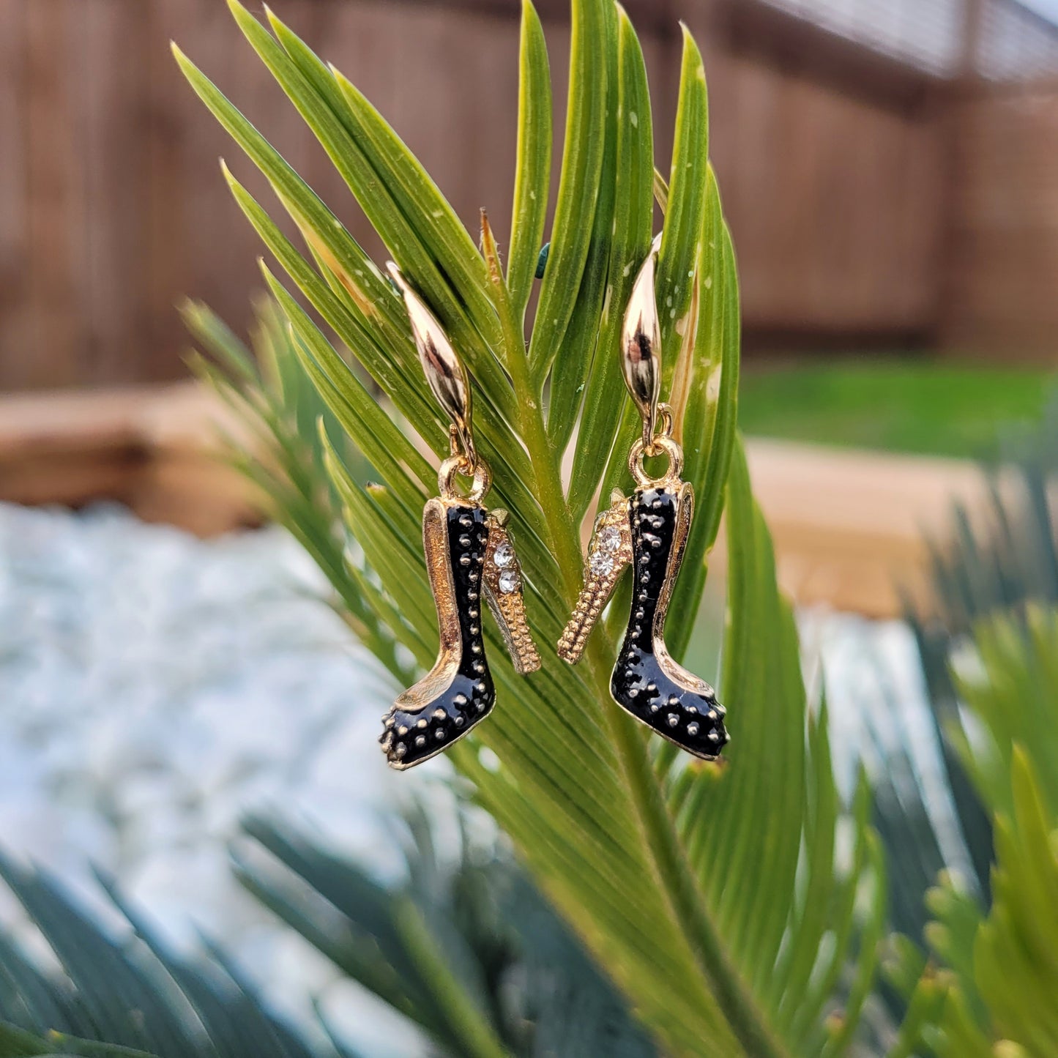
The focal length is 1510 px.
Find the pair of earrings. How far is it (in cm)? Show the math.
Position in the image: (498, 570)
Endpoints: (477, 723), (655, 240)
Size in the image = sqrt((655 - 477)**2 + (723 - 240)**2) = 515 px
Physical size ~ 4.2 cm
Distance = focal length * physical size / size in the image = 1510 * 4.2 / 515 = 12.3 cm
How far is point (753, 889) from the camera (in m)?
0.149
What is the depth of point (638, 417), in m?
0.124
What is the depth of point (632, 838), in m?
0.140
